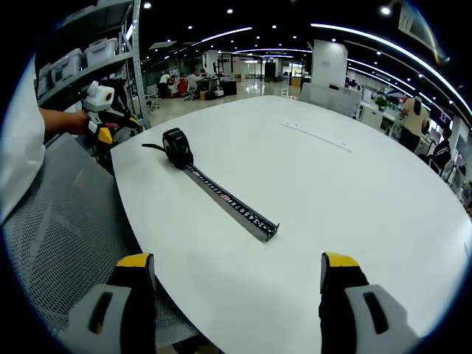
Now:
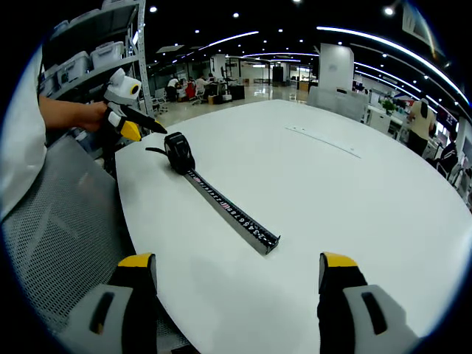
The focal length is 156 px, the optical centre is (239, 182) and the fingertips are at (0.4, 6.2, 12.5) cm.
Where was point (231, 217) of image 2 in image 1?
[232, 208]
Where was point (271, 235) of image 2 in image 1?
[270, 224]
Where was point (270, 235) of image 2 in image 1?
[269, 224]
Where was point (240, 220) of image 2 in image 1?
[241, 211]
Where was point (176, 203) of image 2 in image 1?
[177, 197]
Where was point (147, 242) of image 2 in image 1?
[151, 236]
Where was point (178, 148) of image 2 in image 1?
[177, 144]
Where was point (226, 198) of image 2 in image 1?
[225, 191]
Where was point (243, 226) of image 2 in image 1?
[244, 215]
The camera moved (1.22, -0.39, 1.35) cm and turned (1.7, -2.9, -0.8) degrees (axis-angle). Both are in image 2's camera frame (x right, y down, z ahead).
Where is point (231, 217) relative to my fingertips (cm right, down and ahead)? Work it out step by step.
Same point in image 1: (232, 208)
Lens distortion: small
Corrected for the turn = (232, 208) rotated by (-1.7, 2.9, 0.8) degrees = (239, 213)
Shift in x = 239 - 231 = 8 px, too small to triangulate
Depth by eye ≈ 22.6 cm
Right of the camera = (x - centre x) · depth / focal length = (231 - 239) · 22.6 / 156 = -1.2 cm
Down from the camera = (y - centre y) · depth / focal length = (217 - 182) · 22.6 / 156 = 5.1 cm
From the fingertips = (right, down, depth) - fingertips = (-1.2, 5.1, 22.6) - (0.4, 6.2, 12.5) = (-1.6, -1.1, 10.1) cm
Between the fingers? no
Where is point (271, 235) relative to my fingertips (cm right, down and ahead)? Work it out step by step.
Same point in image 1: (270, 224)
Lens distortion: small
Corrected for the turn = (270, 224) rotated by (-1.7, 2.9, 0.8) degrees = (278, 230)
Shift in x = 278 - 271 = 7 px, too small to triangulate
Depth by eye ≈ 19.5 cm
Right of the camera ≈ 4.2 cm
Down from the camera ≈ 7.0 cm
From the fingertips = (right, down, depth) - fingertips = (4.2, 7.0, 19.5) - (0.4, 6.2, 12.5) = (3.8, 0.8, 7.0) cm
Between the fingers? no
